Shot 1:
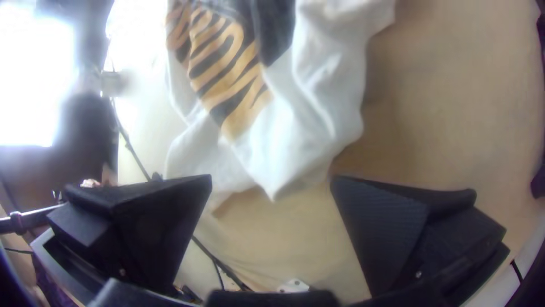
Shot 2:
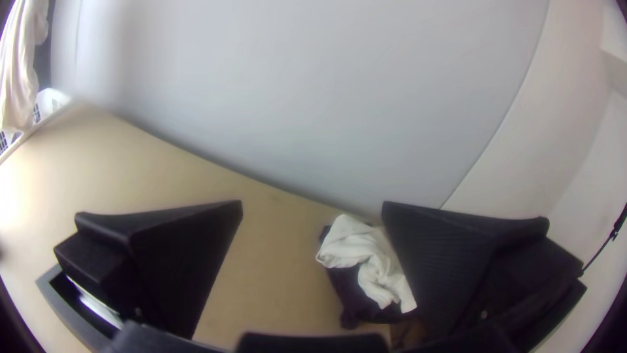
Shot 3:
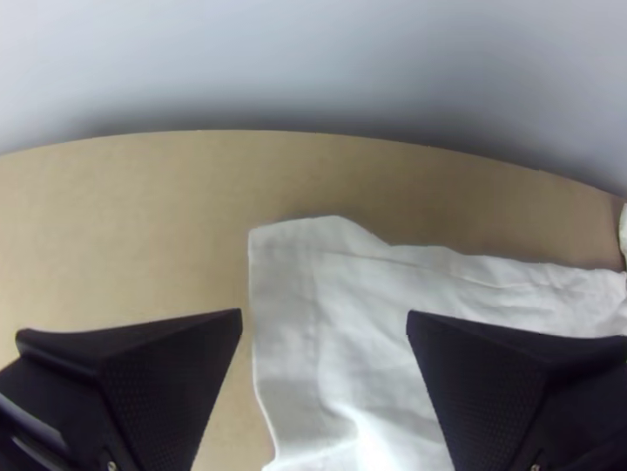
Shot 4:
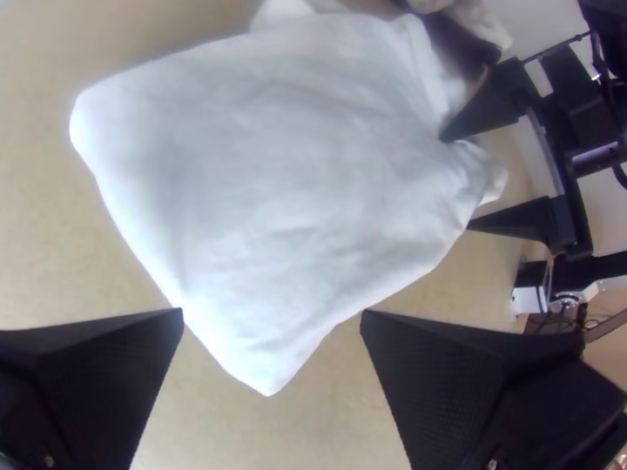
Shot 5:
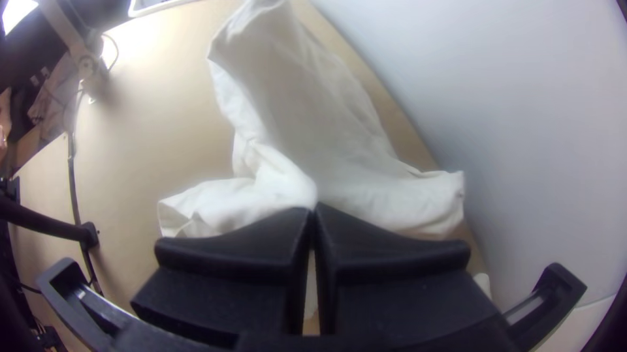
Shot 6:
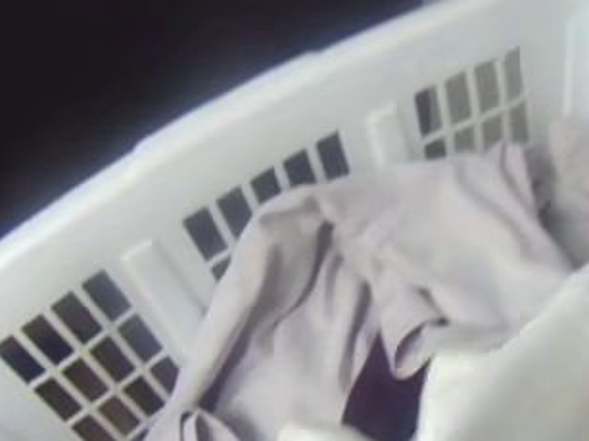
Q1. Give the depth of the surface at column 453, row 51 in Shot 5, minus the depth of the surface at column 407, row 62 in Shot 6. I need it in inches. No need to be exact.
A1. 3 inches

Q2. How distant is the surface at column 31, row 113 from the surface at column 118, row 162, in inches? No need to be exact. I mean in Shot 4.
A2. around 4 inches

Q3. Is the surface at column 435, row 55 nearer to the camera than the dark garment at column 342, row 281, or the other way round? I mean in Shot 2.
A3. the dark garment at column 342, row 281

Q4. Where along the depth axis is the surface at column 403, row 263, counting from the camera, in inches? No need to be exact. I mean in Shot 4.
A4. around 6 inches

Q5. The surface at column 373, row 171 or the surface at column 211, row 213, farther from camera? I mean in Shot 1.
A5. the surface at column 211, row 213

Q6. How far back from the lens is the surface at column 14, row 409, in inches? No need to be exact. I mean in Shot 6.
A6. around 14 inches

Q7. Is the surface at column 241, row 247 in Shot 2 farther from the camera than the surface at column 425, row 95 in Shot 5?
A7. nope

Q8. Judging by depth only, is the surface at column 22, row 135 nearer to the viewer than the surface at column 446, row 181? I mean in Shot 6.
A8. nope

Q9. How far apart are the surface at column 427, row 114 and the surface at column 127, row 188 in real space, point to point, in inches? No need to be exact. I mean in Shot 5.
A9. around 29 inches

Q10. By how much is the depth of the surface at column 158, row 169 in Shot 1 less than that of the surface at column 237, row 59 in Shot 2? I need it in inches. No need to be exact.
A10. 8 inches

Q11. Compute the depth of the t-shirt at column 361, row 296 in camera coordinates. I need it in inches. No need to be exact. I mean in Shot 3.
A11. around 6 inches

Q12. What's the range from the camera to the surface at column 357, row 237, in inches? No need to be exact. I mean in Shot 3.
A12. around 7 inches

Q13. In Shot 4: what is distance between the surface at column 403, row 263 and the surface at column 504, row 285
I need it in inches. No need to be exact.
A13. around 13 inches

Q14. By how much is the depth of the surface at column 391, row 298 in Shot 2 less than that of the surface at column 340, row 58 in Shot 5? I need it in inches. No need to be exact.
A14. 9 inches

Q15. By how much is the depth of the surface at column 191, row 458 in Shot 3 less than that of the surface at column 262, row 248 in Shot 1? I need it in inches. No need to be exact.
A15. 7 inches

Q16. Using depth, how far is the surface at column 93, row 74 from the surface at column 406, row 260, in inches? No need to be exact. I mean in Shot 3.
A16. around 14 inches

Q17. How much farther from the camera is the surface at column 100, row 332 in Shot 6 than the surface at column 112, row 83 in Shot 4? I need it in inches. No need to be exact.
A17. 10 inches

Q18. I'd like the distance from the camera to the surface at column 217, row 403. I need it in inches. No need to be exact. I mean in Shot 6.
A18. around 15 inches

